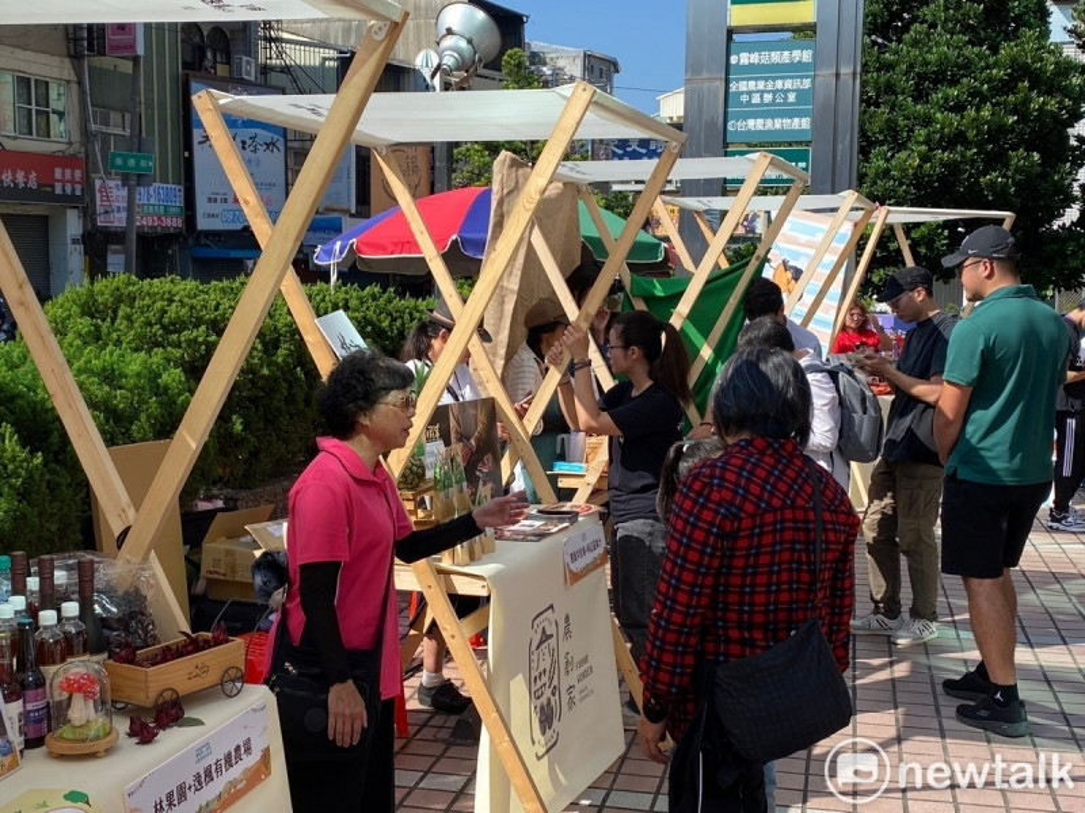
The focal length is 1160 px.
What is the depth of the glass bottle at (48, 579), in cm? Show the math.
Endpoints: (45, 555), (47, 609)
Real size ≈ 11.5 cm
Size in pixels = √((47 − 45)² + (609 − 555)²) = 54 px
Depth = focal length × real size / size in pixels = 1160 × 11.5 / 54 = 247.0 cm
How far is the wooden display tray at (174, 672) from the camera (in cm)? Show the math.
Endpoints: (109, 684), (246, 652)
Real size ≈ 29.4 cm
Size in pixels = √((246 − 109)² + (684 − 652)²) = 141 px
Depth = focal length × real size / size in pixels = 1160 × 29.4 / 141 = 241.9 cm
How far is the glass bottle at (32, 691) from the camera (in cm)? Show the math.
Endpoints: (24, 620), (39, 745)
Real size ≈ 24.5 cm
Size in pixels = √((39 − 24)² + (745 − 620)²) = 126 px
Depth = focal length × real size / size in pixels = 1160 × 24.5 / 126 = 225.6 cm
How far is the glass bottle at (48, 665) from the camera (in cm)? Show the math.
Endpoints: (39, 611), (49, 729)
Real size ≈ 24.0 cm
Size in pixels = √((49 − 39)² + (729 − 611)²) = 118 px
Depth = focal length × real size / size in pixels = 1160 × 24.0 / 118 = 235.9 cm
